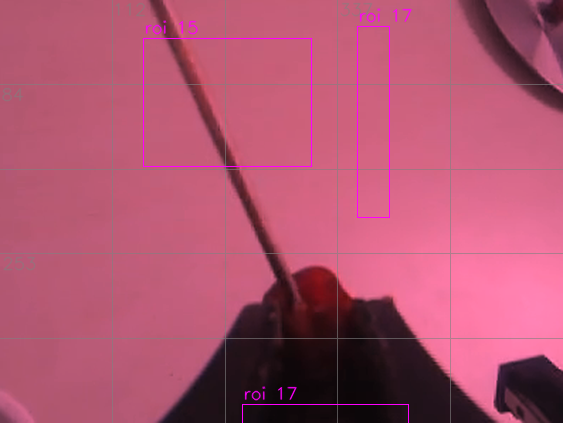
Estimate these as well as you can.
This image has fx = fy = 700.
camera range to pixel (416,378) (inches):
4
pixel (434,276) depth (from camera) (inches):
17
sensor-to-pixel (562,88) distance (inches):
24
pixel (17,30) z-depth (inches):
14
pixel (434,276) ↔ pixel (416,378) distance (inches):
14
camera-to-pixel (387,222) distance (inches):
17
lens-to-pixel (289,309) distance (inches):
4
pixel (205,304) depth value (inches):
13
